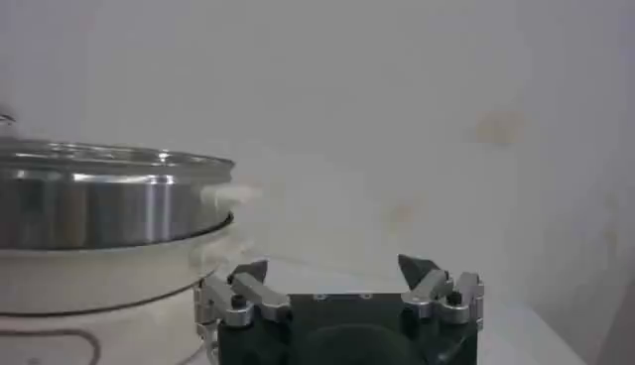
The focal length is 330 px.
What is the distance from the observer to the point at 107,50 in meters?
0.79

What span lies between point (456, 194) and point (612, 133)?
28.8cm

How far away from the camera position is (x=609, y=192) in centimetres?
60.0

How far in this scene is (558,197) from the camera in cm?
61.8

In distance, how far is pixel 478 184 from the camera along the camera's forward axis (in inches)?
25.35

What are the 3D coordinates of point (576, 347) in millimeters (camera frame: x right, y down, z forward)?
(503, 312, 641)

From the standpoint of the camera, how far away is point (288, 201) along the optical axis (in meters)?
0.73

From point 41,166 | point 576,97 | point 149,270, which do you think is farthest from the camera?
point 576,97

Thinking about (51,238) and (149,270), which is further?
(149,270)

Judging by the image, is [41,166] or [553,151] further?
[553,151]

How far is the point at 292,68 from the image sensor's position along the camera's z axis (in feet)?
2.28

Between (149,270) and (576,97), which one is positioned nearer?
(149,270)

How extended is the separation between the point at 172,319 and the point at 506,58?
2.239 ft

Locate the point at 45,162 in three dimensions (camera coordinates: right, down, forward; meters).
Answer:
(-0.223, -0.022, 0.263)

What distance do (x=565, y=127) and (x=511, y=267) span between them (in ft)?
0.93

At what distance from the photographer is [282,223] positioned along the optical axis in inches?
28.95

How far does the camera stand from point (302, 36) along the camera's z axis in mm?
683

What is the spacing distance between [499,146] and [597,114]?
0.565 ft

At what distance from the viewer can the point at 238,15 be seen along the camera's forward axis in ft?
2.33

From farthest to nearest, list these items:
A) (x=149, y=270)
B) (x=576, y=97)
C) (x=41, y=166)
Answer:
1. (x=576, y=97)
2. (x=149, y=270)
3. (x=41, y=166)

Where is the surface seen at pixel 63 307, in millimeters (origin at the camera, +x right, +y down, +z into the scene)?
(-218, 100, 274)

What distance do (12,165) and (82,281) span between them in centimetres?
10.7

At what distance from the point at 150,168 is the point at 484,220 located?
0.60 meters
